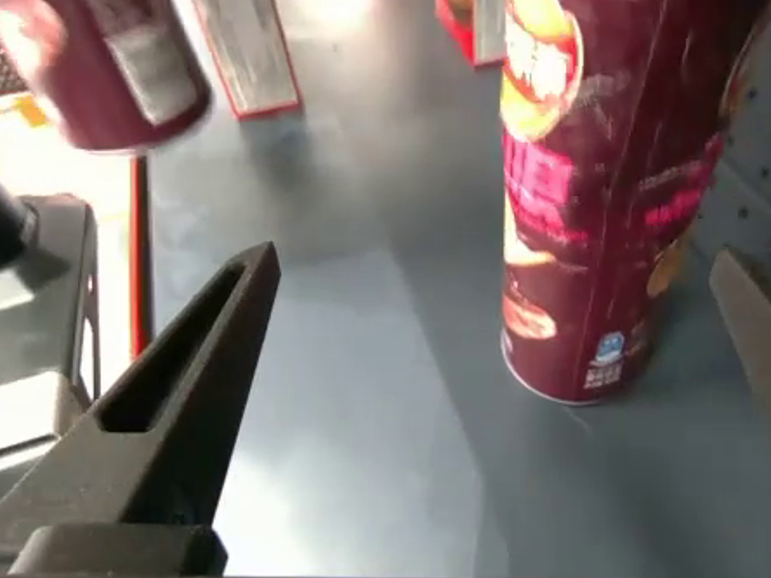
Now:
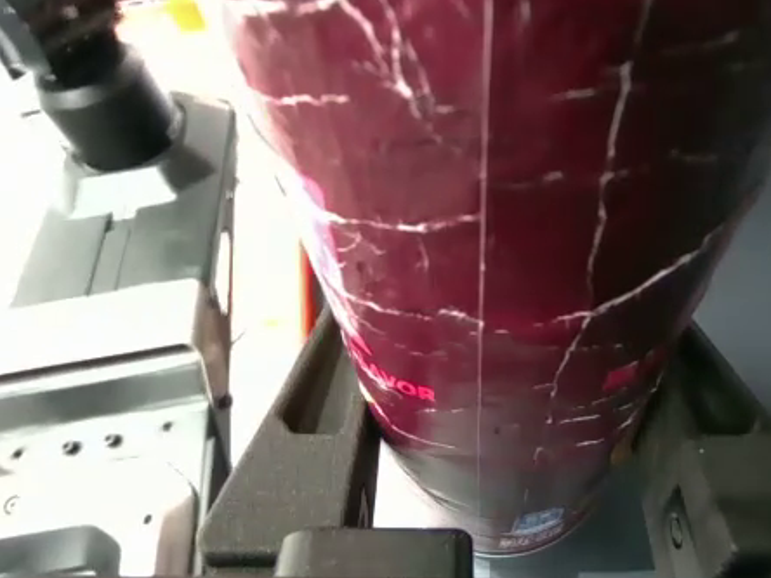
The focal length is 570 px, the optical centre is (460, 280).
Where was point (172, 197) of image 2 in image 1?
[29, 297]
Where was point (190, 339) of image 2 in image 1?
[52, 428]
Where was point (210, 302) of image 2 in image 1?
[74, 391]
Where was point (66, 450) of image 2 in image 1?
out of view
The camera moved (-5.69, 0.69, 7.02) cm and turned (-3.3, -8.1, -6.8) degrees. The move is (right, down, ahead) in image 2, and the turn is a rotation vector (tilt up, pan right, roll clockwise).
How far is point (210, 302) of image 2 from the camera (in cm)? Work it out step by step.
Match in image 1: (74, 391)
Lens distortion: small
With the camera's turn undone = (74, 391) rotated by (3.3, 8.1, 6.8) degrees = (177, 312)
Parallax in x = 177 − 210 = -33 px
Pixels from centre = 177 − 460 = -283 px
Depth = (focal length × move right − pixels from centre × move ahead) ÷ parallax = (570 × (-5.69) − (-283) × 7.02) ÷ (-33) = (-3243.3 − (-1986.66)) ÷ (-33) = -1256.64 ÷ (-33) = 38.1 cm
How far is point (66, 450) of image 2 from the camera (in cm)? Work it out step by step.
Match in image 1: out of view, so can't triangulate
Depth ≈ 35.0 cm
